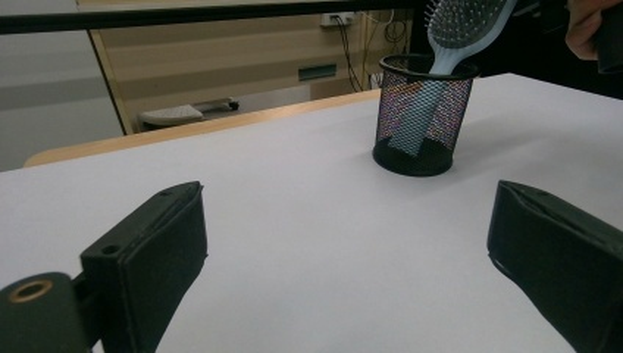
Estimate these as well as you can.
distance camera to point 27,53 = 40.1 inches
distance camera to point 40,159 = 15.6 inches
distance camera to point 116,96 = 48.0 inches
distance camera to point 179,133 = 17.9 inches
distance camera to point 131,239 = 2.5 inches
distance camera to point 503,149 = 14.0 inches
